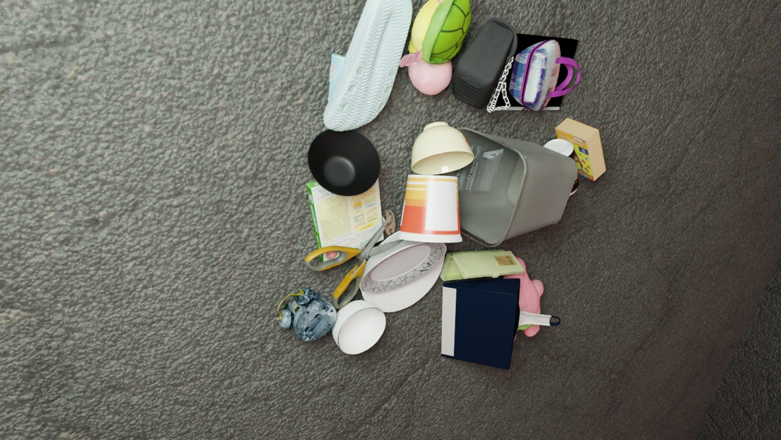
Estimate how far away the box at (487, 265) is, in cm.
130.0
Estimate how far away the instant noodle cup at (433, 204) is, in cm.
107.3
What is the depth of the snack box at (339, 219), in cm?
103.5
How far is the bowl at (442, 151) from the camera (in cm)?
104.6
